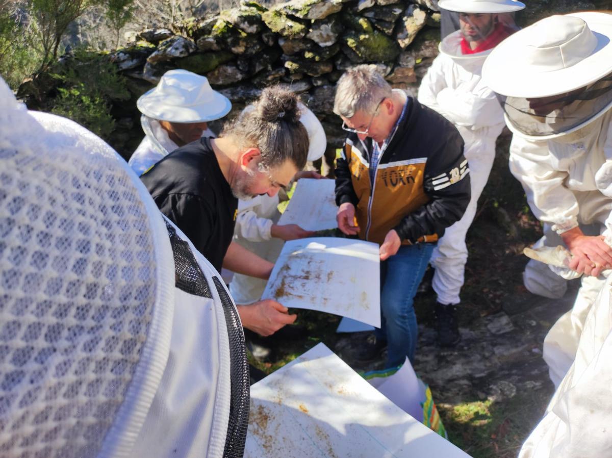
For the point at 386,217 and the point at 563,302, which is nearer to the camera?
the point at 386,217

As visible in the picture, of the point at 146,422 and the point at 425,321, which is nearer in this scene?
the point at 146,422

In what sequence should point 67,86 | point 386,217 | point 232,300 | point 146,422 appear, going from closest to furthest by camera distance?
point 146,422, point 232,300, point 386,217, point 67,86

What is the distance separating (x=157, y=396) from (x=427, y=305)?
3692 mm

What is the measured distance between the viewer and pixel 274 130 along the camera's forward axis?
6.94ft

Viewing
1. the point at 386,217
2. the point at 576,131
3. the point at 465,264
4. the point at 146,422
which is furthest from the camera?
the point at 465,264

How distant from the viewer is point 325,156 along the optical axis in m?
5.39

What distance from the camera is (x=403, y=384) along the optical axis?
7.64 feet

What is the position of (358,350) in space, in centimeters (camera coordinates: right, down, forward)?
(44, 103, 375)

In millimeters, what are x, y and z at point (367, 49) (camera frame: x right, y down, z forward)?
(649, -1898, 4668)

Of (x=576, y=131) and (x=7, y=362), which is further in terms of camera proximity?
(x=576, y=131)

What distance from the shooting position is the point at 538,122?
240 centimetres

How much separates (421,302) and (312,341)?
1091 millimetres

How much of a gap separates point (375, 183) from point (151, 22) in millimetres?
7195

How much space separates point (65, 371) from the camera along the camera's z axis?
58 centimetres

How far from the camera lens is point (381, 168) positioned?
2.78 meters

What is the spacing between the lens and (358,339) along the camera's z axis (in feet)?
12.8

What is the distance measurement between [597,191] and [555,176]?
25 centimetres

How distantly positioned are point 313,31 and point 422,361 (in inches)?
137

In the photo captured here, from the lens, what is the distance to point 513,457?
8.86 feet

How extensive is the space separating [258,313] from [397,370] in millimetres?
925

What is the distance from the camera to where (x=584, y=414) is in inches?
46.4

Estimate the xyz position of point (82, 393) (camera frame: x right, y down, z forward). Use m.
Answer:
(-0.31, 0.23, 0.61)
